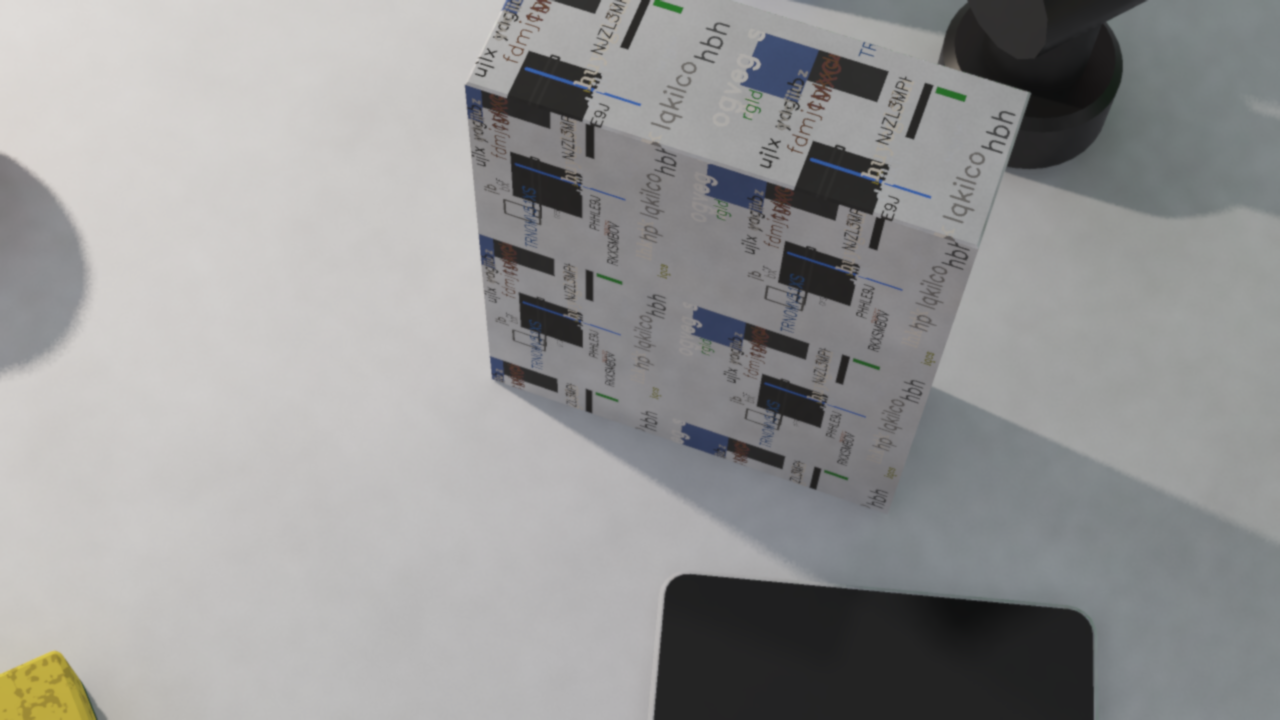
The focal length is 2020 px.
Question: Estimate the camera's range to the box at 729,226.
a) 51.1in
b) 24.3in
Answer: b) 24.3in

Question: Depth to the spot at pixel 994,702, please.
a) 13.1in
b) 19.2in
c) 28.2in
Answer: c) 28.2in

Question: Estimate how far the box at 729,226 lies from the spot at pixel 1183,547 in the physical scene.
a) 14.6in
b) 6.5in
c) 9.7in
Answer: c) 9.7in

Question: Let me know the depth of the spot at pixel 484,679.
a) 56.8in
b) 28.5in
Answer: b) 28.5in

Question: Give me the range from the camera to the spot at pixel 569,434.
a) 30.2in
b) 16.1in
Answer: a) 30.2in

